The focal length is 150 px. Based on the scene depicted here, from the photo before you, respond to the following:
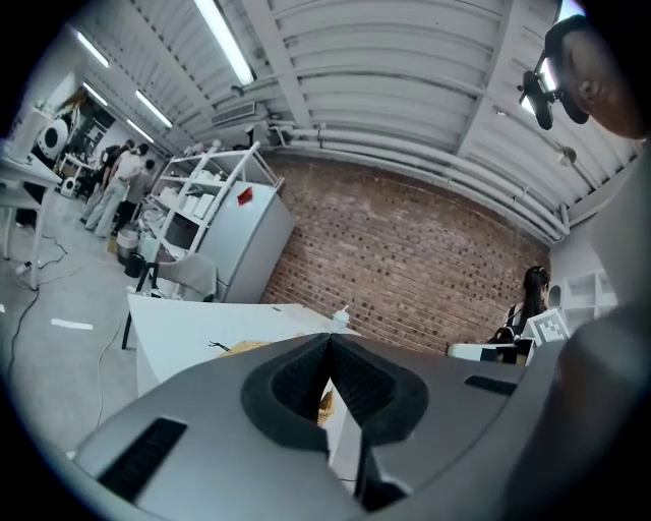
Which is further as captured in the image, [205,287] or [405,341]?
[405,341]

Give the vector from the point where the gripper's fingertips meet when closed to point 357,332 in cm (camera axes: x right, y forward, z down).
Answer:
(26.5, 119.6, 61.6)

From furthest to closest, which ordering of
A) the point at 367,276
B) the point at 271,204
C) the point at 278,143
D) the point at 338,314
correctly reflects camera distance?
the point at 278,143
the point at 367,276
the point at 271,204
the point at 338,314

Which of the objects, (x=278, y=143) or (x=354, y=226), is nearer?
(x=354, y=226)

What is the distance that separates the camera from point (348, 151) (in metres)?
1.597

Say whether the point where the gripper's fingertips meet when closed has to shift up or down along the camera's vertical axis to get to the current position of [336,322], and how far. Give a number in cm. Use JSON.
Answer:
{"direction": "down", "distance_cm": 33.5}

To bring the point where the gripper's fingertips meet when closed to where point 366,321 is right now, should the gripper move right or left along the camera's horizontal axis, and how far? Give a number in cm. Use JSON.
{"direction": "right", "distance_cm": 34.7}

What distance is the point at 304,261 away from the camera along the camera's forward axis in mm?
1574

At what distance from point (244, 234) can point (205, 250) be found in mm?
434

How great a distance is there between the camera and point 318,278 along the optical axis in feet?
4.924

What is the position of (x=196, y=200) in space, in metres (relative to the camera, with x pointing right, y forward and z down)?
(-1.490, 1.388, -0.658)

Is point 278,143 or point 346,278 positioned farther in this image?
point 278,143

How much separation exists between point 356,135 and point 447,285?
1.767 meters

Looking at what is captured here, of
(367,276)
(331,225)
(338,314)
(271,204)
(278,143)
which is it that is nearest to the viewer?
(338,314)

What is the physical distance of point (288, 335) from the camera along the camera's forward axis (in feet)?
2.046

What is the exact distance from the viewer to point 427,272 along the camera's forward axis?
4.305ft

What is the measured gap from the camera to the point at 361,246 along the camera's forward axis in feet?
4.918

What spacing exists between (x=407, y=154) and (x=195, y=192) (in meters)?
2.642

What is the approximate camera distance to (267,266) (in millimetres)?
1423

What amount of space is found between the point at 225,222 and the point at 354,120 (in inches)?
73.82

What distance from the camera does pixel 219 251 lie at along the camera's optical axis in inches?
43.12

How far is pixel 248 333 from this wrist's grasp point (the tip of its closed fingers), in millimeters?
512

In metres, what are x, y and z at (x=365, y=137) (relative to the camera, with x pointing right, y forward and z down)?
(0.396, 1.337, -1.256)

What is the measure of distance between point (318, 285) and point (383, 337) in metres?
0.775

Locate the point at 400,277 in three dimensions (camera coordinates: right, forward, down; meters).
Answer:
(0.679, 1.355, 0.175)

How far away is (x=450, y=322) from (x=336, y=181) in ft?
6.372

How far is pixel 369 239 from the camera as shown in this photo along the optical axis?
1500 millimetres
